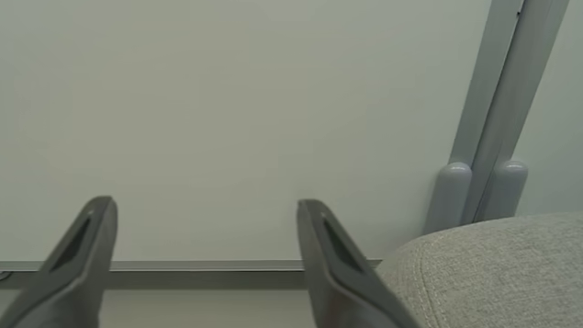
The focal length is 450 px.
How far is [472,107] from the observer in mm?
562

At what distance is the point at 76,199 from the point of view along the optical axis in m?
0.552

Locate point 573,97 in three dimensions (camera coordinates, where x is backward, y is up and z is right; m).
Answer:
(-0.570, 0.073, 0.306)

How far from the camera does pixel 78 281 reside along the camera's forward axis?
0.253 ft

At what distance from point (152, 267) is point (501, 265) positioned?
0.472 m

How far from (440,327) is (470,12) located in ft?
1.165

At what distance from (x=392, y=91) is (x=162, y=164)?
0.281m

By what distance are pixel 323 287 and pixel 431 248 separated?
0.252 m

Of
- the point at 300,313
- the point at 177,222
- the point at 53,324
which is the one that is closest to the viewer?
the point at 53,324

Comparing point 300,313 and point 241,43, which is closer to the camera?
point 241,43

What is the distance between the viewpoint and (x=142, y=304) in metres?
0.648

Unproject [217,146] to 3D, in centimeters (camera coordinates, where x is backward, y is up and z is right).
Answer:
(-54.2, 2.1, -8.9)

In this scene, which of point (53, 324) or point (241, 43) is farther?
point (241, 43)

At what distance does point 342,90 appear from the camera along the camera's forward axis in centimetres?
52.8

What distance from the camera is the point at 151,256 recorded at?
61.6cm

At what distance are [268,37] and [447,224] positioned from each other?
0.337 m

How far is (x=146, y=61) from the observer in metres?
0.475

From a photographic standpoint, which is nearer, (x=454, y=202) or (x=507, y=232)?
(x=507, y=232)

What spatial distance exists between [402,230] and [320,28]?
299mm

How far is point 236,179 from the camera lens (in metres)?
0.569

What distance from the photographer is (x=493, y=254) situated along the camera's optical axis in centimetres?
29.9

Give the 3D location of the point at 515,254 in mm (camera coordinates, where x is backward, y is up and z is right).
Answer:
(-296, -53, 129)

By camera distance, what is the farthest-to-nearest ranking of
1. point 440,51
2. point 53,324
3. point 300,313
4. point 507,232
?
point 300,313 → point 440,51 → point 507,232 → point 53,324
